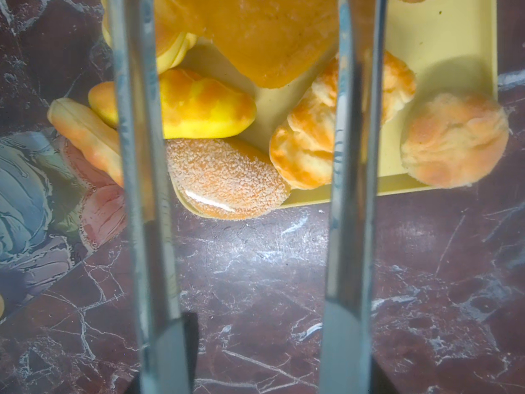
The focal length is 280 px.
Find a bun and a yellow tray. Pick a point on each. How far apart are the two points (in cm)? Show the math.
Bun: pixel (456, 127), depth ≈ 18.8 cm
Yellow tray: pixel (442, 32), depth ≈ 20.5 cm
Gap across the image ≈ 6.6 cm
Depth gap = 20.5 - 18.8 = 1.7 cm
Straight-line distance = √(gap across the image² + depth gap²) = √(6.6² + 1.7²) = 6.8 cm
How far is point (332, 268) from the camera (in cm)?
6.5
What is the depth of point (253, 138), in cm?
25.5
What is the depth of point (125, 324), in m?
0.369
